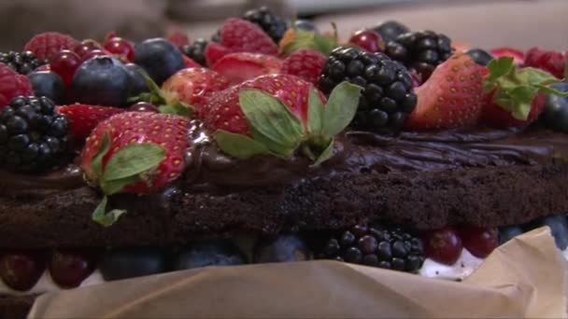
In camera coordinates, the raspberry at (49, 44) has a depth of 14.9 inches.
In camera coordinates, the blueberry at (208, 255) has a depth of 12.0 inches.
In camera coordinates, the strawberry at (278, 117) has a depth of 11.4 inches.
In camera coordinates, the halved strawberry at (449, 95) has a depth of 12.7 inches.
In camera coordinates, the blackberry at (376, 248) has a depth of 12.0 inches.
In camera coordinates, the surface at (308, 236) has a depth of 12.4 inches.
The distance separating the halved strawberry at (449, 95) and the strawberry at (278, 117) is roughly 2.3 inches.
The photo places the surface at (448, 195) at a depth of 12.5 inches.
